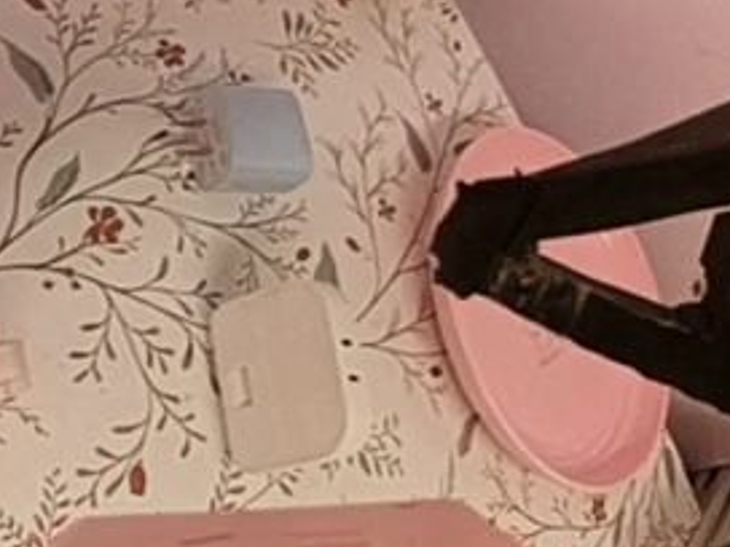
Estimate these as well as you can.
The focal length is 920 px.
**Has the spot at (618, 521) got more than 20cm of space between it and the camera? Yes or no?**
yes

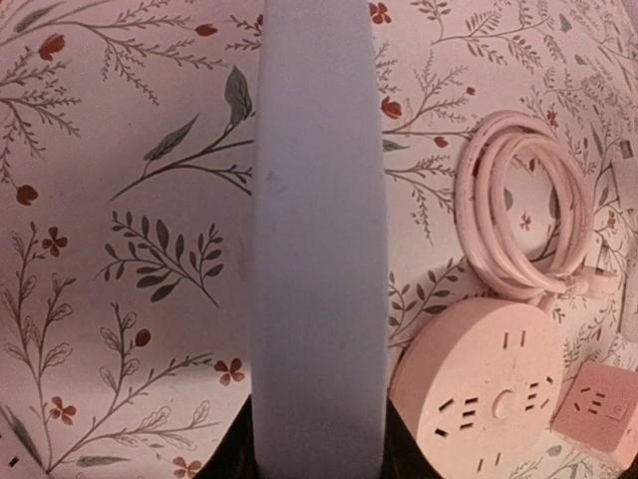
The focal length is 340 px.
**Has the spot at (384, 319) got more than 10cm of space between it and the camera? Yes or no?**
no

